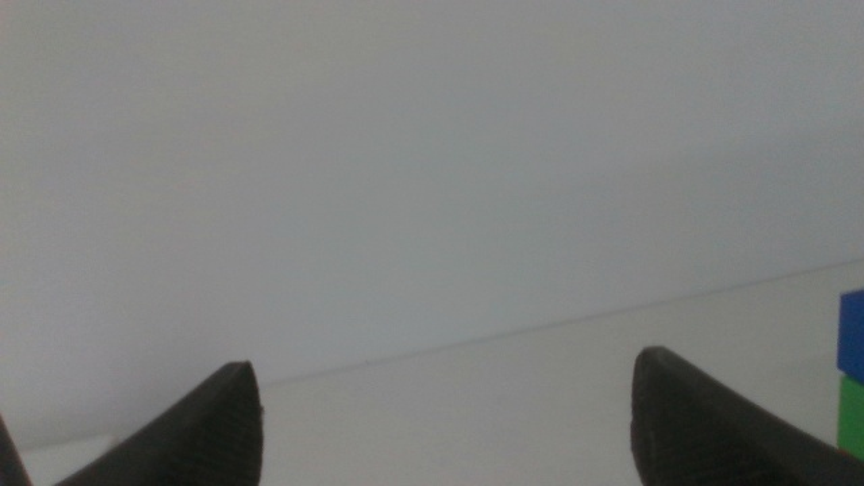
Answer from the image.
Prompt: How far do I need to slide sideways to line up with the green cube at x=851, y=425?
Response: Should be 0.239 meters right.

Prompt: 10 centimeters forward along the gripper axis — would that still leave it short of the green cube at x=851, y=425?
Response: Yes.

